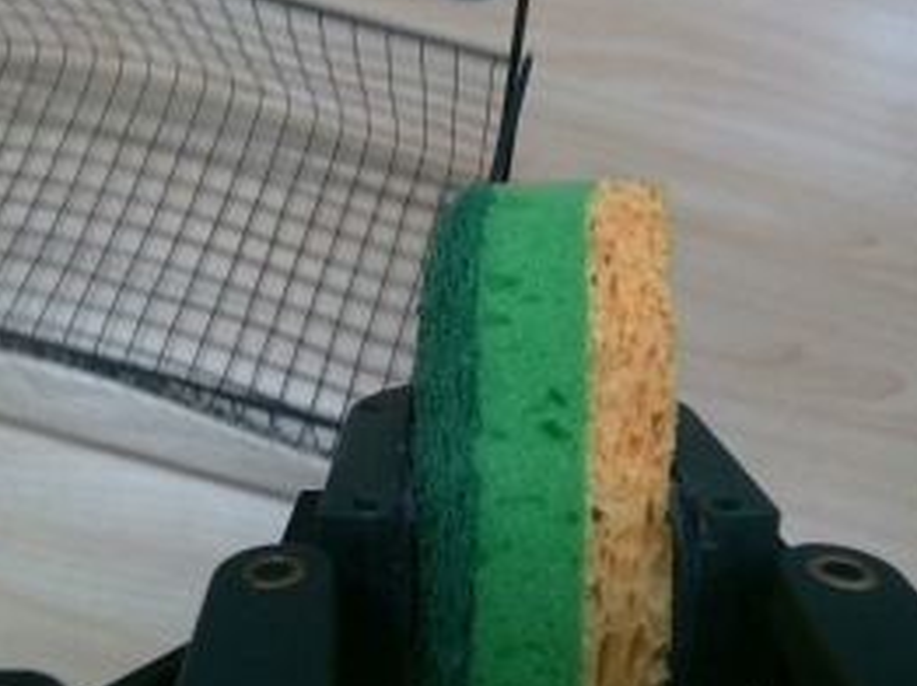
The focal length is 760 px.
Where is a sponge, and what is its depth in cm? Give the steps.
Location: (540, 442)
Opposite edges: (417, 496), (662, 505)
Apparent size = √((662 − 417)² + (505 − 496)²) = 245 px
Actual size ≈ 2.5 cm
Distance from the camera = focal length × actual size ÷ apparent size = 760 × 2.5 ÷ 245 = 7.8 cm
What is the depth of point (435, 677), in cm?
7.7
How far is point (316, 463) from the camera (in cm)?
29.0
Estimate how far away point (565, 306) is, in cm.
7.7
